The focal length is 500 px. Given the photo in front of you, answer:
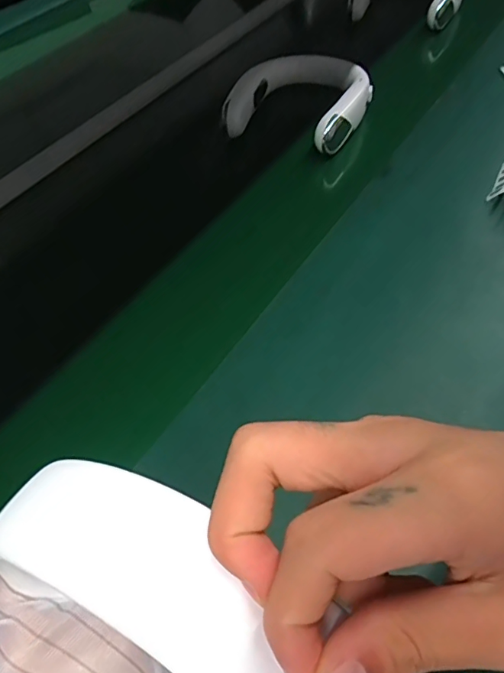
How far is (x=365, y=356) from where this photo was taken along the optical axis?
0.477 meters

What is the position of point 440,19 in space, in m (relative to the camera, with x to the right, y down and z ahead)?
(0.354, -0.595, 0.925)

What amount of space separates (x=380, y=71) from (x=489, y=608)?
3.882ft

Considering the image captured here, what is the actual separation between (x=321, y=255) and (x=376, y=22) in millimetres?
794

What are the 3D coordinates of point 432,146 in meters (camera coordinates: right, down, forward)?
(0.247, -0.260, 0.674)

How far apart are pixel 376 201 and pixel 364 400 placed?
264 mm

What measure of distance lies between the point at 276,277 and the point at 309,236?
3.37 inches

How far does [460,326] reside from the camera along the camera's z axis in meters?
0.480

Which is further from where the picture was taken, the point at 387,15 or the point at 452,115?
the point at 387,15

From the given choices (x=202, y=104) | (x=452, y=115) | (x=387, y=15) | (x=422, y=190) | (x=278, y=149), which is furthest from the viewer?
(x=202, y=104)

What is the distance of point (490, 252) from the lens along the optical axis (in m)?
0.537

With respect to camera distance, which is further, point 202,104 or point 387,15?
point 202,104

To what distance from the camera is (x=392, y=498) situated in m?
0.125

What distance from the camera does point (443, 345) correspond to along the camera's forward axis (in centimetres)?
47.4

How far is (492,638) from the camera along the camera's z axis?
129 mm

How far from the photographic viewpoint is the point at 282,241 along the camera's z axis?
2.499ft

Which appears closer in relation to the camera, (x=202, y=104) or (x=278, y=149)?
(x=278, y=149)

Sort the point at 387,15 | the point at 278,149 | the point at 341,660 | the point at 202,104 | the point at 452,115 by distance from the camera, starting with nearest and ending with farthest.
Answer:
the point at 341,660, the point at 452,115, the point at 278,149, the point at 387,15, the point at 202,104

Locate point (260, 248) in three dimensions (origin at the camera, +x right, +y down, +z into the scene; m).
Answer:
(0.013, -0.138, 0.775)

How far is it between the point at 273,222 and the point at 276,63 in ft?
0.795

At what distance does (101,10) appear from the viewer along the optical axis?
1.284 metres

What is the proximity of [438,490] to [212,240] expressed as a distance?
2.362 feet

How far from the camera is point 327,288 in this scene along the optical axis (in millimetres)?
506
